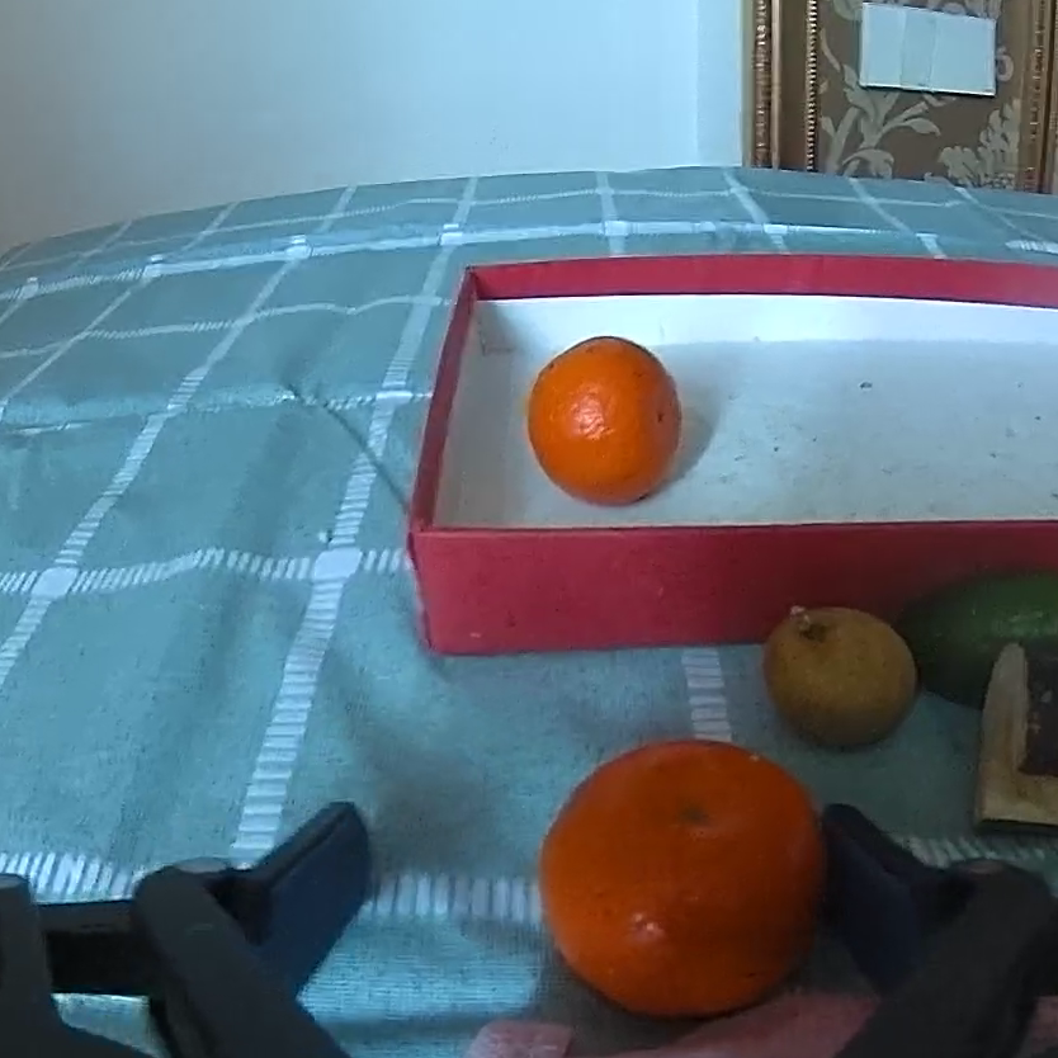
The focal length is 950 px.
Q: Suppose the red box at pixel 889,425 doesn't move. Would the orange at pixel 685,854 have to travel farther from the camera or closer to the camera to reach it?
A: farther
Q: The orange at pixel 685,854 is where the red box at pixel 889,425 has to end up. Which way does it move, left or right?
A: left
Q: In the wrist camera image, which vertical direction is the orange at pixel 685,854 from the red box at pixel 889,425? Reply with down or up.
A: down
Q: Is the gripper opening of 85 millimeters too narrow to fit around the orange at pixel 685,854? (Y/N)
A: N
